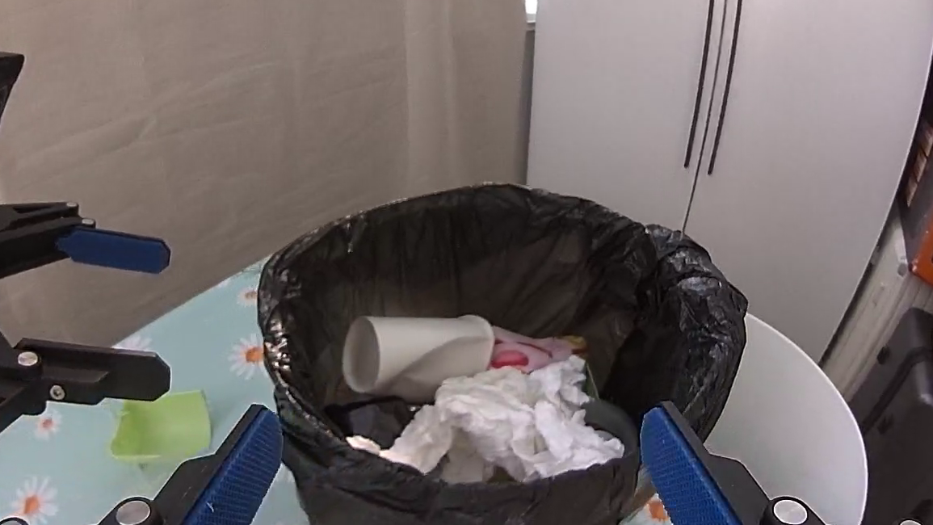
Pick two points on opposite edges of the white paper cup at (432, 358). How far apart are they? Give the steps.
Real span ~ 10.5 cm
Edges: (341, 360), (490, 357)
Span in the image = sqrt((490 - 341)**2 + (360 - 357)**2) = 149 px
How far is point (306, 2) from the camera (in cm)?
70.2
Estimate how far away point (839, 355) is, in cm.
95.8
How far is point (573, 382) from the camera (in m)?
0.29
